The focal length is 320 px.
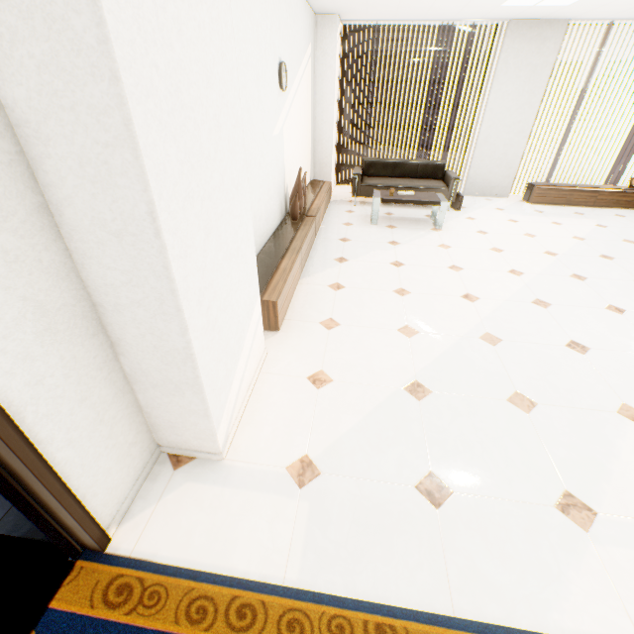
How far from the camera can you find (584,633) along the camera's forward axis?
1.32 m

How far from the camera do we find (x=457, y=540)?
1596 mm

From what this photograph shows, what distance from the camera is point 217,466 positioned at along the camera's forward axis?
1.89 m

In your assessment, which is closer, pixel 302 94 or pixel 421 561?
pixel 421 561

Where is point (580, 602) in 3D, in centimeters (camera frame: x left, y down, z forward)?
(-117, 127, 140)

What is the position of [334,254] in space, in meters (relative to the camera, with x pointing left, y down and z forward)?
(-0.25, -0.89, 4.48)

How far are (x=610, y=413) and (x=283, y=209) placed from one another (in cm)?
413

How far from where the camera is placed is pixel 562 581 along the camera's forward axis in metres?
1.46

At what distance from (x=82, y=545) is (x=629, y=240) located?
24.7 feet

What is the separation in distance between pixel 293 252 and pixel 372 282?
1.01 metres

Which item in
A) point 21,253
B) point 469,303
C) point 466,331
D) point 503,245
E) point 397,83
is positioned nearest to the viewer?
point 21,253

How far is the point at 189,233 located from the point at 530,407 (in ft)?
8.21

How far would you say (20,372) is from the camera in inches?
42.4

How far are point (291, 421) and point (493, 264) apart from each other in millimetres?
3634

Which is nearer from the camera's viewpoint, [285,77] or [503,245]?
[285,77]

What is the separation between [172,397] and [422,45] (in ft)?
213

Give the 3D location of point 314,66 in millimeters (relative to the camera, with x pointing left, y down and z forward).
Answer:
(47, -4704, 5961)

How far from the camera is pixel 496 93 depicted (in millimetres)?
6211

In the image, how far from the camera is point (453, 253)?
4.58 meters

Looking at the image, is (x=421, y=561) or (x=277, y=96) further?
(x=277, y=96)

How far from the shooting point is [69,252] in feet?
4.00

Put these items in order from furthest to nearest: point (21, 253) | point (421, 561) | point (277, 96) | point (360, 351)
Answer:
point (277, 96), point (360, 351), point (421, 561), point (21, 253)

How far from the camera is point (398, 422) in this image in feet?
7.12
